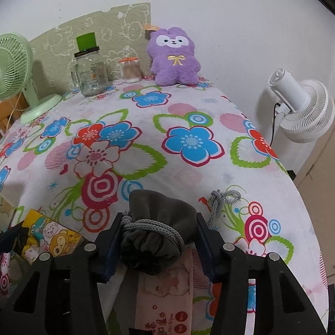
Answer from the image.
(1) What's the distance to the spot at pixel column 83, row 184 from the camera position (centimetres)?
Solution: 16.5 cm or so.
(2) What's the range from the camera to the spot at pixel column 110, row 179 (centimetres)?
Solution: It's about 16.9 cm away.
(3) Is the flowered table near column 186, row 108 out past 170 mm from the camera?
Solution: yes
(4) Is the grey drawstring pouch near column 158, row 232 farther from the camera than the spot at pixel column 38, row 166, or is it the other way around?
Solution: Looks like the spot at pixel column 38, row 166.
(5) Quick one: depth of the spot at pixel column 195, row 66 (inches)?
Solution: Maybe 14.4 in.
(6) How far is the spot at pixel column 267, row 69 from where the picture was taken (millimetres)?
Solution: Close to 464 mm.
